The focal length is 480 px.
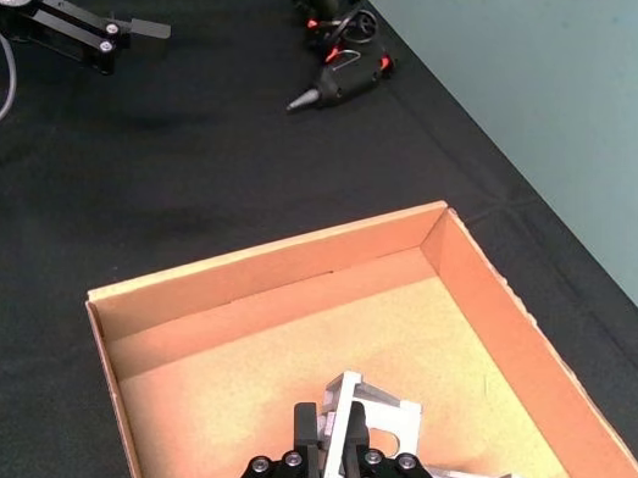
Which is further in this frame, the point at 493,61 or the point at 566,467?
the point at 493,61

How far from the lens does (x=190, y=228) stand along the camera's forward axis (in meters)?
0.28

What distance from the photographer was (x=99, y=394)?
21.0cm

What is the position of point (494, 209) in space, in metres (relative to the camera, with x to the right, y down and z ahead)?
(0.127, -0.022, 0.355)

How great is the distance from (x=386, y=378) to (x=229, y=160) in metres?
0.17

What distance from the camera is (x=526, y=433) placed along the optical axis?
10.18 inches

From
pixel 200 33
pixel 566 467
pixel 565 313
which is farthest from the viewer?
pixel 200 33

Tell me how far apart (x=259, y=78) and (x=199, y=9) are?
0.316ft

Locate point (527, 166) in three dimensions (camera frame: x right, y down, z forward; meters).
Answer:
(0.295, -0.103, 0.698)

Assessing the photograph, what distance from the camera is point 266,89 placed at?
368 mm

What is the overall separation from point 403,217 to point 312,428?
0.15 metres

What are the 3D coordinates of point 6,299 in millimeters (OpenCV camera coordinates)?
(-152, 29, 223)

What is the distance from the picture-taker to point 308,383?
24.1 centimetres

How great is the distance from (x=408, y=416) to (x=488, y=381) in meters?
0.13

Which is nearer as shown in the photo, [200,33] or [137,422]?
[137,422]

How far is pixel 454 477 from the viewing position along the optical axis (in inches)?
8.27

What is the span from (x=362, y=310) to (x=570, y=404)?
113 millimetres

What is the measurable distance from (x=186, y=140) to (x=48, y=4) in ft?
0.40

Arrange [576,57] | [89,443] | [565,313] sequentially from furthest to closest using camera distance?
[576,57], [565,313], [89,443]

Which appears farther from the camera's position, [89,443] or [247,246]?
[247,246]

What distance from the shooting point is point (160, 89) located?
33.6cm

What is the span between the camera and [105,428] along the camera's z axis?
0.665ft

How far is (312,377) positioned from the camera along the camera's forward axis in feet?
0.80
